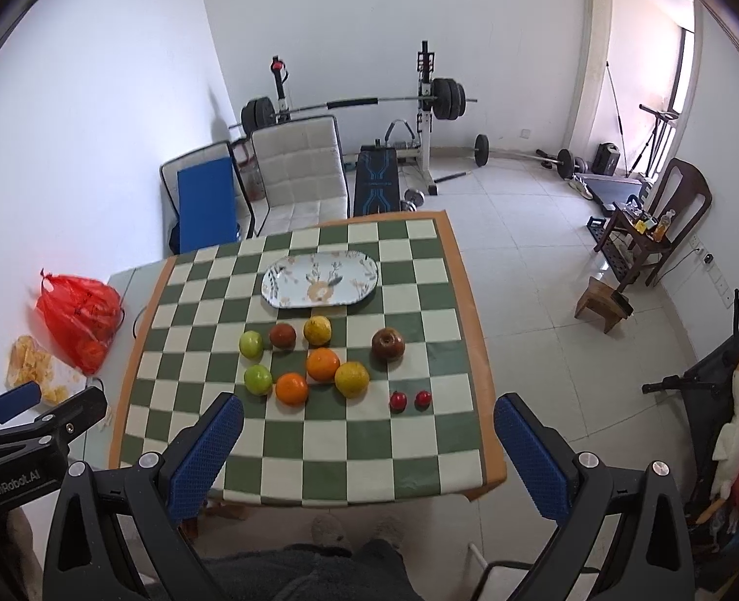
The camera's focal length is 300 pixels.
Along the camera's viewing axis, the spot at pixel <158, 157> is 44.2 in out.
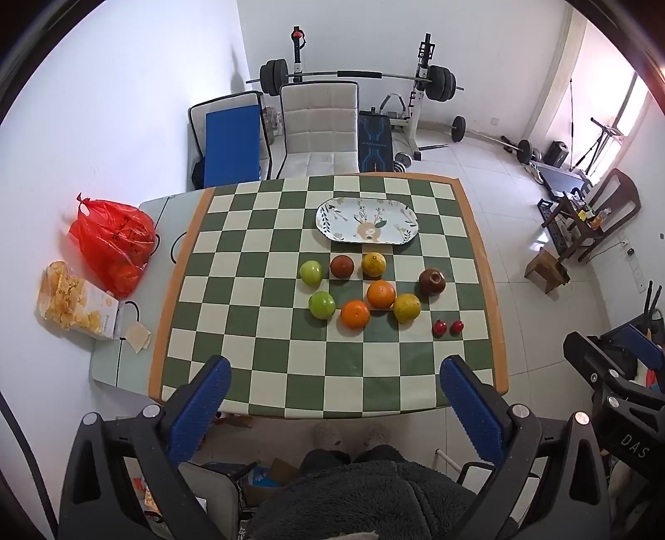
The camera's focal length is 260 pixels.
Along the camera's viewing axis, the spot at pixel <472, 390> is 3.3 in out.
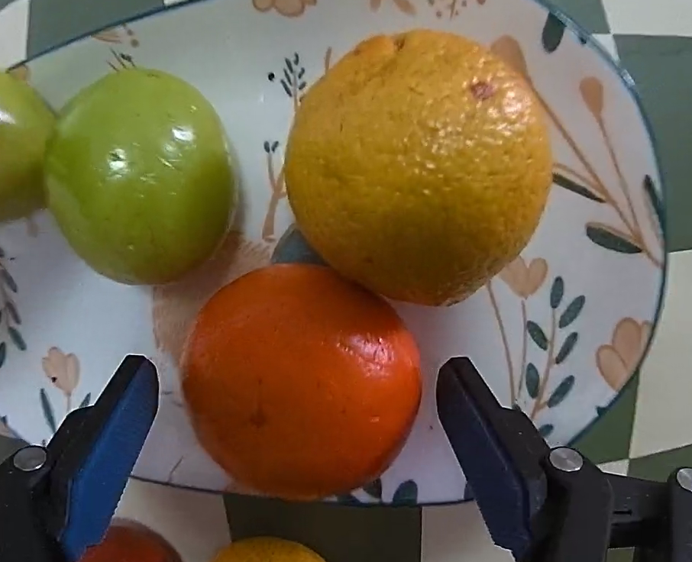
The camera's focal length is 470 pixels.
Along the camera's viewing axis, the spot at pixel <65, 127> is 4.1 in out.
